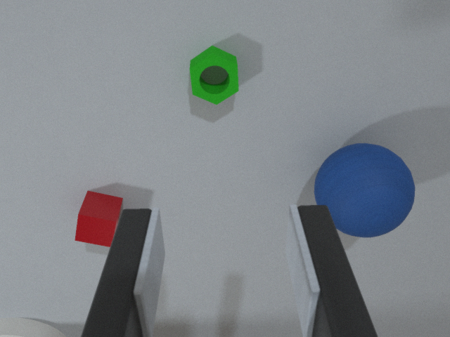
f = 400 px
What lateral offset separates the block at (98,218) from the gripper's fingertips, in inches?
left 3.1 in
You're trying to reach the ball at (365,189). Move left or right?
right
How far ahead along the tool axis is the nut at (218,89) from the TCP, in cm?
approx. 10.2 cm
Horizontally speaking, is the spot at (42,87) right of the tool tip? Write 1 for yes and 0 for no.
0
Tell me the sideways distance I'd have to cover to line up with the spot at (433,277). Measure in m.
right 0.178 m
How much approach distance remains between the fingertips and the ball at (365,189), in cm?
approx. 6.4 cm
